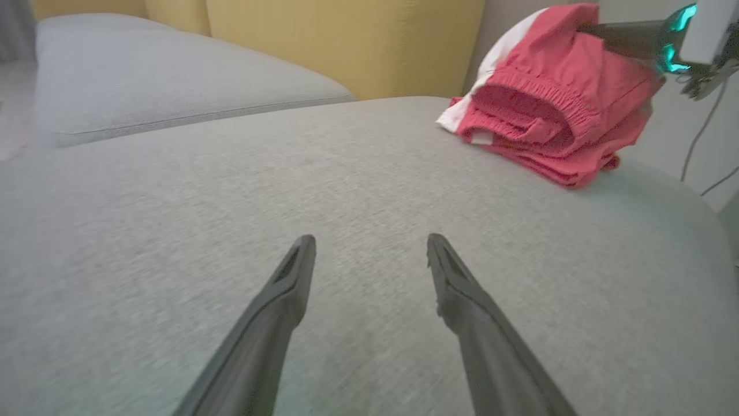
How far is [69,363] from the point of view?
0.280ft

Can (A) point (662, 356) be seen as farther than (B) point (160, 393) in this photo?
Yes

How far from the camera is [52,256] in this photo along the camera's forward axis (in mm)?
116

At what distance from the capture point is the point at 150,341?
0.311 ft

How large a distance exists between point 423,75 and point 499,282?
2.055ft

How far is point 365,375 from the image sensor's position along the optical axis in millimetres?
99

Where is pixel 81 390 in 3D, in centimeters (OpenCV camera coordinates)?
(-8.8, 5.2, 8.0)

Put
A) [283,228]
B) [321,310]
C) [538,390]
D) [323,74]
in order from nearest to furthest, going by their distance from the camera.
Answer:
[538,390], [321,310], [283,228], [323,74]

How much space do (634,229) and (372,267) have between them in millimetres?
224

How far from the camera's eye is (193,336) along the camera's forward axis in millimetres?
99

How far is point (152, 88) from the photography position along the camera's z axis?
42.8 centimetres

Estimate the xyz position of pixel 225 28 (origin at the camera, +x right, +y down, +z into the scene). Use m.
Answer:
(-0.581, -0.781, 1.111)

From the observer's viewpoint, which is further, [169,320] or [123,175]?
[123,175]

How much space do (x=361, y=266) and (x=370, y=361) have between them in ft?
0.146

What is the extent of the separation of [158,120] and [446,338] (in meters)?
0.473

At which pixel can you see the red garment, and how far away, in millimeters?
(554,86), 241 millimeters

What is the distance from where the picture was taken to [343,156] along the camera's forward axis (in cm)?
22.5

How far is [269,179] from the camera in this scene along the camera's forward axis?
0.604 ft

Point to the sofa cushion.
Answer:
[346, 173]
